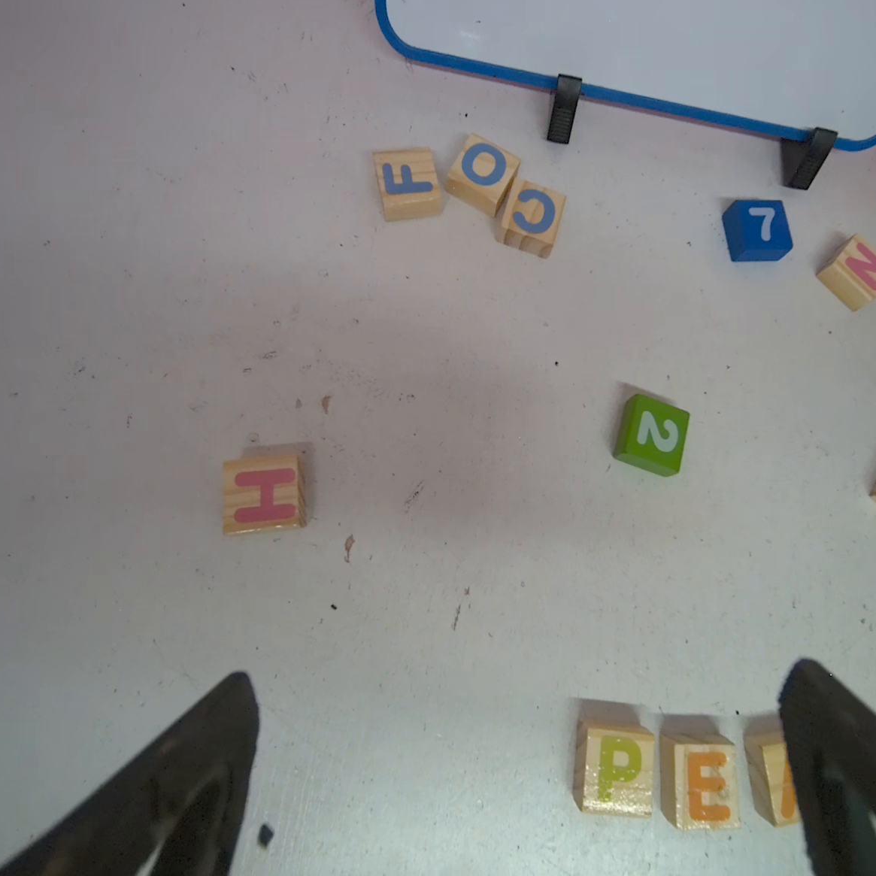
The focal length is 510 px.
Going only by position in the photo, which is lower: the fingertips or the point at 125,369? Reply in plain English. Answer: In the photo, the fingertips appear lower than the point at 125,369.
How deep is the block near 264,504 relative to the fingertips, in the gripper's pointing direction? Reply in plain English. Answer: I'd say 11 centimetres.
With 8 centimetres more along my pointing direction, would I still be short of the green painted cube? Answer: Yes
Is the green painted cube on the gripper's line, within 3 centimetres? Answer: No
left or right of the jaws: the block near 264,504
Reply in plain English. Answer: Left for the block near 264,504.
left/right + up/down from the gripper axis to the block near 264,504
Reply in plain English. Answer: It's 10 centimetres to the left and 4 centimetres down in the gripper's frame.
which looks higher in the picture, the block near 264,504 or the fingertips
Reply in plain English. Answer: The block near 264,504 is higher in the picture.
